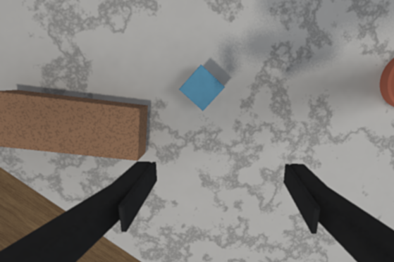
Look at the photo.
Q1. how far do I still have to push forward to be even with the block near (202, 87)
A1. 18.9 centimetres

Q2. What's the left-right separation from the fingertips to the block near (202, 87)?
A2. left by 2.6 centimetres

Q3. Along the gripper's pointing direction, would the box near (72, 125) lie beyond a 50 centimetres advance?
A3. no

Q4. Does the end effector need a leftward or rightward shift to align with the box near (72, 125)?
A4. left

